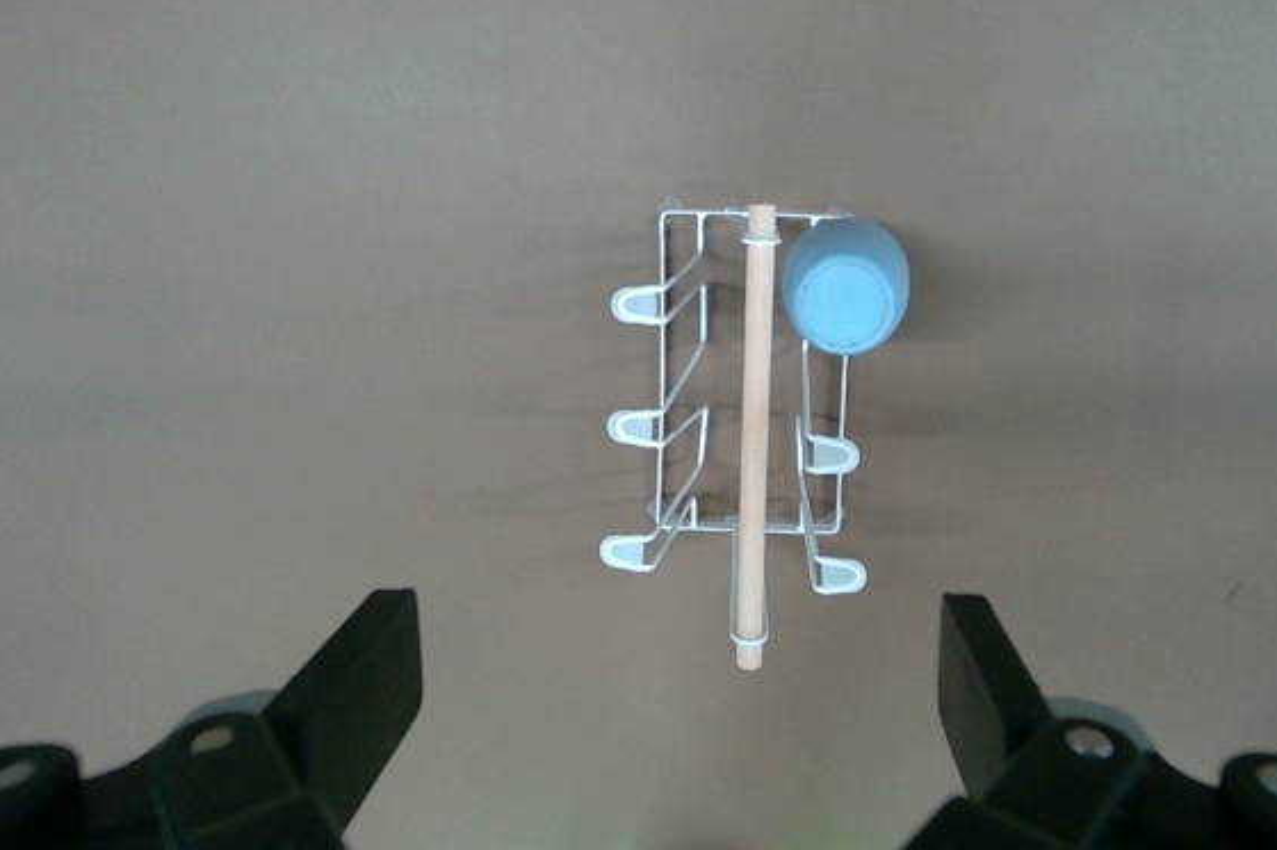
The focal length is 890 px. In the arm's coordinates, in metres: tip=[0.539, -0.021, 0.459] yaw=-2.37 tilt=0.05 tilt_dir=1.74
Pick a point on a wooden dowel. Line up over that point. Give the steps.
Wooden dowel: at (760, 235)
Where the gripper would land: (737, 318)
Error right in the image ≈ 0.017 m
Error up in the image ≈ 0.065 m
Image right, in the arm's axes = (cos(yaw), sin(yaw)) = (cos(-2.37), sin(-2.37)) = (-0.717, -0.697)
Image up, in the arm's axes = (-sin(yaw), cos(yaw)) = (0.697, -0.717)
Move = error right × image right + error up × image up = 0.017 × (-0.717, -0.697) + 0.065 × (0.697, -0.717) = (0.033, -0.058) m
Goal = tip + move = (0.539, -0.021) + (0.033, -0.058) = (0.572, -0.079) m
Distance to move = √(0.033² + (-0.058)²) = 0.067 m
Lined up before the move (within 0.02 m)? 0.067 ≥ 0.02, so no
